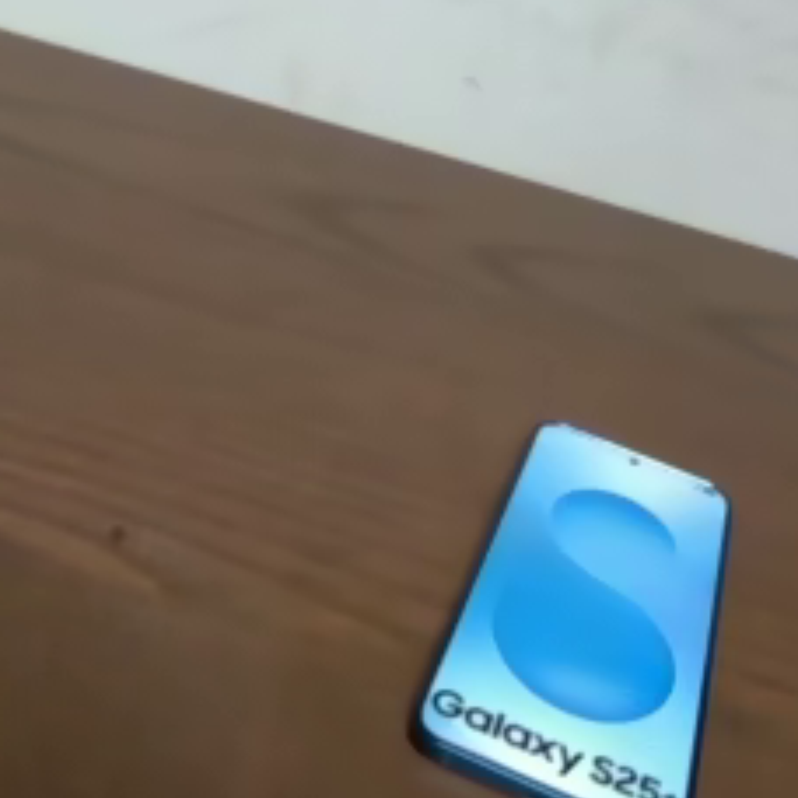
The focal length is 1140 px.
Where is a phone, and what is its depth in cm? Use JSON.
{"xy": [561, 701], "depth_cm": 30.7}
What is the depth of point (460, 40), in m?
0.577
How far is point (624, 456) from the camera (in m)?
0.408
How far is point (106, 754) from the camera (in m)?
0.267
